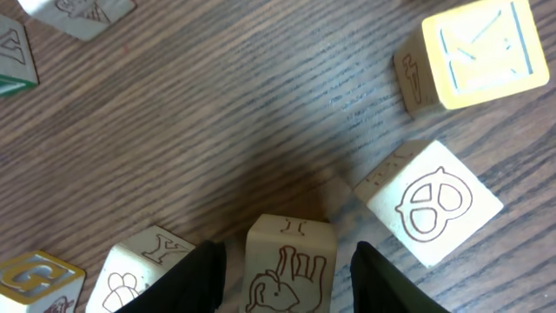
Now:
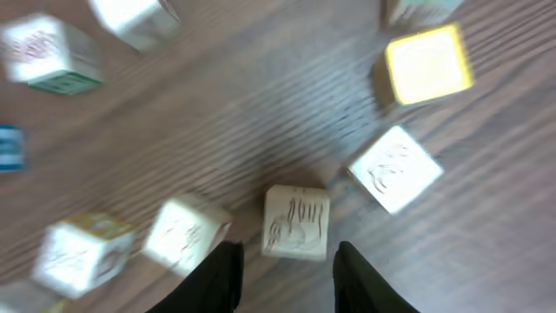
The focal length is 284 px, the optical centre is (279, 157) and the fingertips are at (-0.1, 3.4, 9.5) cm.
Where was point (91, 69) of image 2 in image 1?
[22, 67]
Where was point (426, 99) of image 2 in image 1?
[483, 101]
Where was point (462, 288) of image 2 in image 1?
out of view
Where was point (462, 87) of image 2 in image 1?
[537, 83]
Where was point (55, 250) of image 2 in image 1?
out of view
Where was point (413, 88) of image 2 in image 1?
[463, 83]
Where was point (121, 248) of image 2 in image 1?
[68, 297]
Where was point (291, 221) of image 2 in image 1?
[280, 279]
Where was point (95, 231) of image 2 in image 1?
[21, 286]
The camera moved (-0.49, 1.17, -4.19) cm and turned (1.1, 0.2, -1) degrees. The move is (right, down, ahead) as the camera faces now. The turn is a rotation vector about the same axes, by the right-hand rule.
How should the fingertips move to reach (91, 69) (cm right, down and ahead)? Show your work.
In image 1: (22, 67)
Lens distortion: small
With the camera's turn undone = (22, 67) rotated by (-1.1, -0.2, 1) degrees = (23, 68)
Disparity in x = 23 − 91 = -68 px
Pixels from centre = 23 − 279 = -256 px
Depth = (focal length × move right − pixels from centre × move ahead) ÷ disparity = (284 × (-0.49) − (-256) × (-4.19)) ÷ (-68) = (-139.16 − 1072.64) ÷ (-68) = -1211.8 ÷ (-68) = 17.8 cm
Right of the camera = (x − centre x) × depth ÷ focal length = (91 − 279) × 17.8 ÷ 284 = -11.8 cm
Down from the camera = (y − centre y) × depth ÷ focal length = (69 − 157) × 17.8 ÷ 284 = -5.5 cm
From the fingertips = (right, down, depth) − fingertips = (-11.8, -5.5, 17.8) − (-0.1, 3.4, 9.5) = (-11.7, -8.9, 8.3) cm
Would the fingertips close on that exact spot? no
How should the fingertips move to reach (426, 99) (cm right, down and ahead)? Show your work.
In image 1: (483, 101)
Lens distortion: small
With the camera's turn undone = (483, 101) rotated by (-1.1, -0.2, 1) degrees = (482, 110)
Disparity in x = 482 − 426 = 56 px
Pixels from centre = 482 − 279 = 203 px
Depth = (focal length × move right − pixels from centre × move ahead) ÷ disparity = (284 × (-0.49) − 203 × (-4.19)) ÷ 56 = (-139.16 − (-850.57)) ÷ 56 = 711.41 ÷ 56 = 12.7 cm
Right of the camera = (x − centre x) × depth ÷ focal length = (426 − 279) × 12.7 ÷ 284 = 6.6 cm
Down from the camera = (y − centre y) × depth ÷ focal length = (99 − 157) × 12.7 ÷ 284 = -2.6 cm
From the fingertips = (right, down, depth) − fingertips = (6.6, -2.6, 12.7) − (-0.1, 3.4, 9.5) = (6.7, -6.0, 3.2) cm
Would the fingertips close on that exact spot? no
